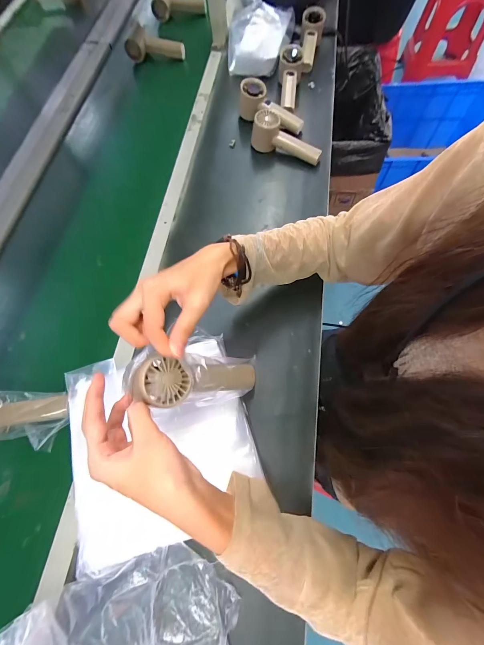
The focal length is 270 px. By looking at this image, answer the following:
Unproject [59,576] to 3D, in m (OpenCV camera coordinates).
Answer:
(-0.227, 0.316, 0.342)

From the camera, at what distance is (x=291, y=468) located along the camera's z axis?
392 mm

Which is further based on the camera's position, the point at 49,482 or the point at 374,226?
the point at 49,482

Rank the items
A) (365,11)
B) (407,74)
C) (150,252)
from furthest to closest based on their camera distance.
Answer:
(407,74)
(365,11)
(150,252)

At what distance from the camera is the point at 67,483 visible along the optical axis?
393mm

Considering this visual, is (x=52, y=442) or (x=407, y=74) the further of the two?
(x=407, y=74)

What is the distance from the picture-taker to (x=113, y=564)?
0.34 metres

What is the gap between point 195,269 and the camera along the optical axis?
27.7 cm

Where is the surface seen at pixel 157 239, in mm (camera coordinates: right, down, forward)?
(-167, -163, 541)

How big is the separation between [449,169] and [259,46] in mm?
680

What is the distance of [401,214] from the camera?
11.63 inches

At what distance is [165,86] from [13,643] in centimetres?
109.1

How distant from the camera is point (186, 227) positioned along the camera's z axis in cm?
52.1

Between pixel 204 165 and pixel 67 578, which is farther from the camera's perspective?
pixel 204 165

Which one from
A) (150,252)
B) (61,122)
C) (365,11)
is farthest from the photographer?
(365,11)

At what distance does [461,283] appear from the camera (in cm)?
19.4

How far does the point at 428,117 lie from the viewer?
131.7cm

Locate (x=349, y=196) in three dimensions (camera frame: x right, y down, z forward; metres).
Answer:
(0.380, -0.445, 0.973)

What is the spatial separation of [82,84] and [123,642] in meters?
1.07

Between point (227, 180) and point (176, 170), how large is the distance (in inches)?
4.80

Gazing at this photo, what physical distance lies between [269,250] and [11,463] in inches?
18.98

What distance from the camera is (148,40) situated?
680 mm

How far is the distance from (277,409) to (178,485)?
9.26 inches
